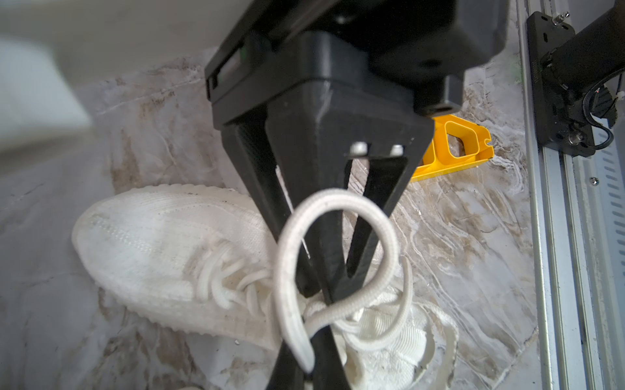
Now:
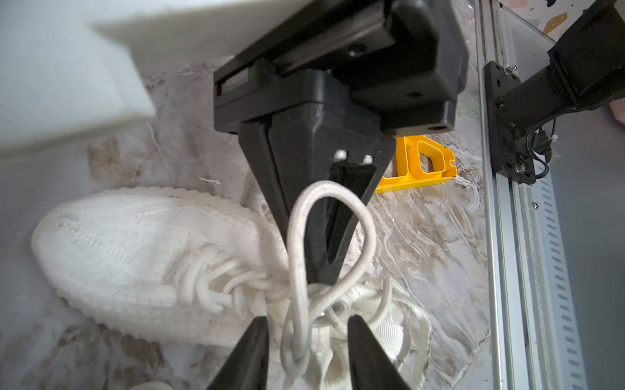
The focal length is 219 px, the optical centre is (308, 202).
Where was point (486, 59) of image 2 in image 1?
[529, 11]
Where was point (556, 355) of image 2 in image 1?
[622, 354]
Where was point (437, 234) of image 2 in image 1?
[471, 224]
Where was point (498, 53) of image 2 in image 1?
[545, 0]
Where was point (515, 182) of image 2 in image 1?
[567, 156]
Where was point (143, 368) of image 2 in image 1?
[177, 374]
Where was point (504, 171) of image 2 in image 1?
[554, 143]
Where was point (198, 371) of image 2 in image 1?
[227, 377]
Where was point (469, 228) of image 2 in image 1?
[510, 214]
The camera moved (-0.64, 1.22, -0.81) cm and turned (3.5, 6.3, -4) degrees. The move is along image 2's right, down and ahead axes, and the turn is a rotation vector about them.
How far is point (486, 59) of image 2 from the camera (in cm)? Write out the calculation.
Same point in image 1: (529, 11)
Lens distortion: small, but non-square pixels can throw off triangulation
Depth by eye ~ 38.9 cm
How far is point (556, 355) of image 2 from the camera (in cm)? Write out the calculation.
Same point in image 1: (622, 354)
Lens distortion: small, but non-square pixels can throw off triangulation
Depth by eye ~ 24.3 cm
